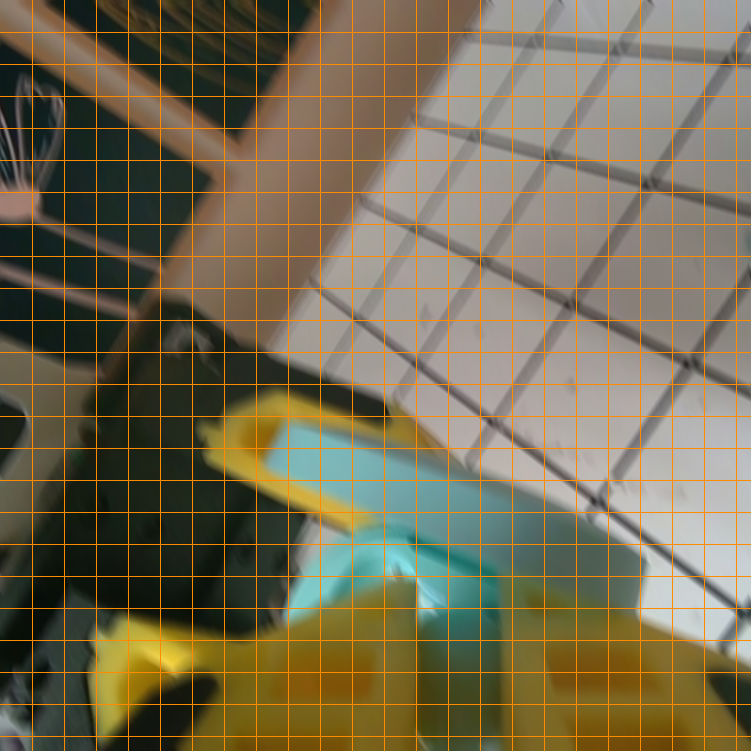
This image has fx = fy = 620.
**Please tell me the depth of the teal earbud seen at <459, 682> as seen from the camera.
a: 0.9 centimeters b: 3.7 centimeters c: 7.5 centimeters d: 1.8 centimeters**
c

